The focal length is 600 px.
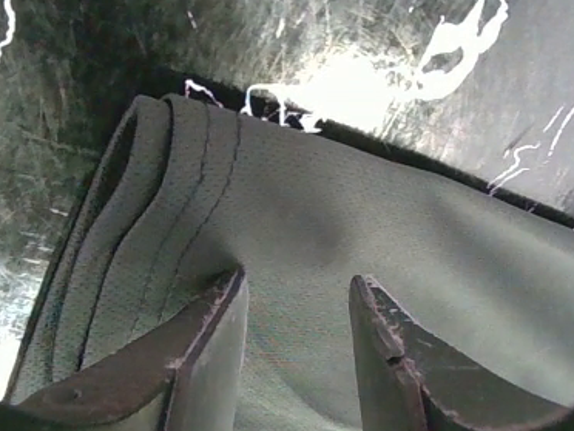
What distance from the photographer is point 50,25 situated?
10.3 centimetres

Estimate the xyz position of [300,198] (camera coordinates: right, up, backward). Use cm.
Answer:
(0.3, 0.4, -14.3)

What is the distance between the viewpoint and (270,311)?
163mm

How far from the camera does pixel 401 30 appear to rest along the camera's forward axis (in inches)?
5.07

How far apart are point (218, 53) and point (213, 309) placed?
4.9cm

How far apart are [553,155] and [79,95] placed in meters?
0.13

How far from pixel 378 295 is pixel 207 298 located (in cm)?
3.6

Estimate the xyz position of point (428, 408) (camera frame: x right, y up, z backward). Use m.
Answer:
(0.016, -0.022, -0.070)

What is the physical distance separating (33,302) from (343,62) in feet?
0.28

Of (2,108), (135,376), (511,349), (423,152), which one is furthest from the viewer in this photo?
(511,349)

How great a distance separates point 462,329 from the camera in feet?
0.66

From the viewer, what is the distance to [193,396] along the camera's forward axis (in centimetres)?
9.4

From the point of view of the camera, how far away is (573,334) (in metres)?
0.23

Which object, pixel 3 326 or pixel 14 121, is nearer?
pixel 14 121

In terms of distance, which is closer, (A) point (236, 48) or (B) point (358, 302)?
(A) point (236, 48)

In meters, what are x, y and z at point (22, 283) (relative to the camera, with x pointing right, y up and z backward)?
(-0.057, -0.015, -0.130)

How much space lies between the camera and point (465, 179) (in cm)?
16.3

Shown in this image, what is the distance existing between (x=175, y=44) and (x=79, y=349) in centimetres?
7.8

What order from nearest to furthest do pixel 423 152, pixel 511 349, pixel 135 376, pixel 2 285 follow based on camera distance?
1. pixel 135 376
2. pixel 2 285
3. pixel 423 152
4. pixel 511 349

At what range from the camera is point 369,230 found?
6.18 inches

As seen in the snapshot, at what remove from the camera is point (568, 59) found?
152mm

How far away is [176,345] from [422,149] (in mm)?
84
